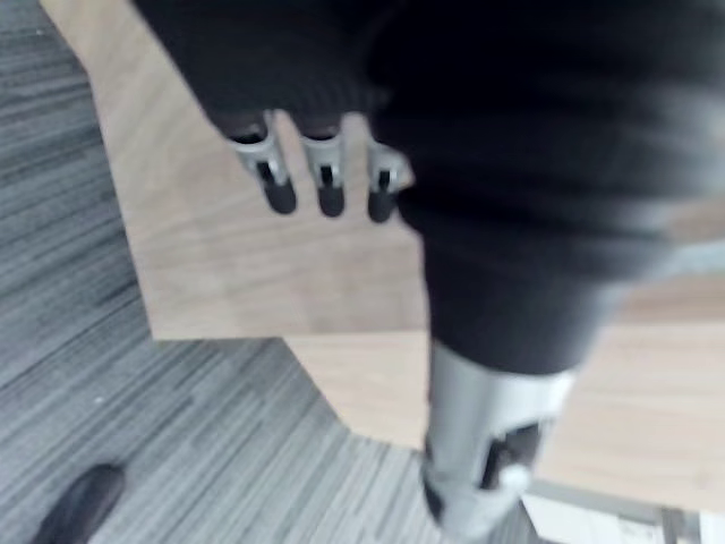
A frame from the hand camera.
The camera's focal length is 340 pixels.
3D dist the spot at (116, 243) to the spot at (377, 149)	23 inches.
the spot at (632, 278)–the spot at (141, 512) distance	28 inches.
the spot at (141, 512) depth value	21 inches.
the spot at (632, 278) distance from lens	3 inches.
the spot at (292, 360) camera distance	31 inches.
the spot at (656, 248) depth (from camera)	3 inches.
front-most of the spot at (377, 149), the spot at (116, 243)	The spot at (377, 149).
